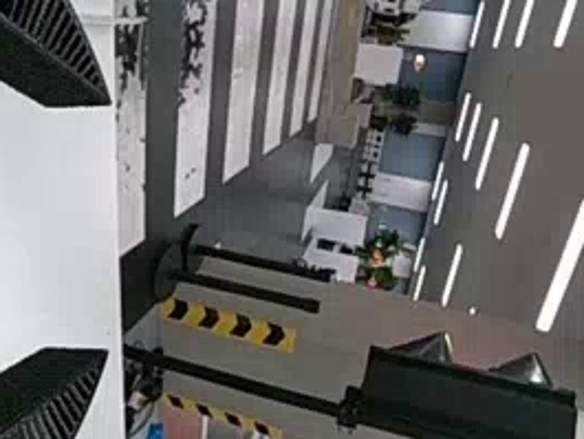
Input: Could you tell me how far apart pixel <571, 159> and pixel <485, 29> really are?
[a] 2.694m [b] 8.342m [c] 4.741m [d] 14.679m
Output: b
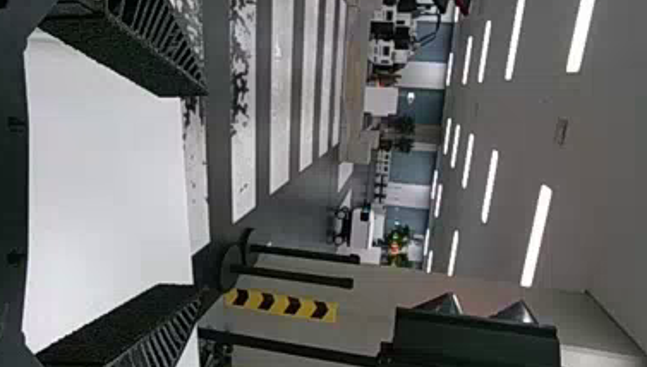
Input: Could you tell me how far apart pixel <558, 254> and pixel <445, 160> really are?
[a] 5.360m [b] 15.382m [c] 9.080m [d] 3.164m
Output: c
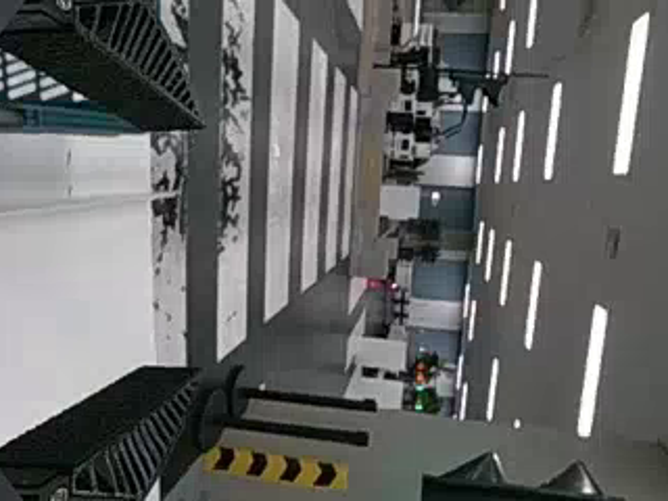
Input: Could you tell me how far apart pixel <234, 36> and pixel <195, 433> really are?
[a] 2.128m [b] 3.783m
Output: a
